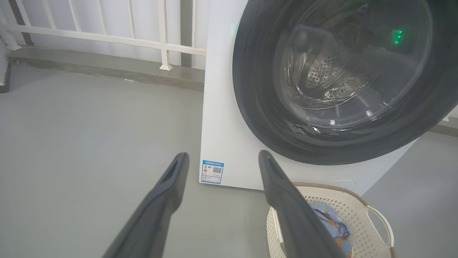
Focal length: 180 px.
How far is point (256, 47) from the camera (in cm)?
31.3
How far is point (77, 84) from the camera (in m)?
1.005
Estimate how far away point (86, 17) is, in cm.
97.6
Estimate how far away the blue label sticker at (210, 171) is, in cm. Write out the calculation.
Actual span ≈ 6.2 cm
Edge pixels: (202, 170), (222, 173)
Span in the image = √((222 - 202)² + (173 - 170)²) = 20 px
Distance = focal length × actual span / span in the image = 180 × 6.2 / 20 = 55.8 cm
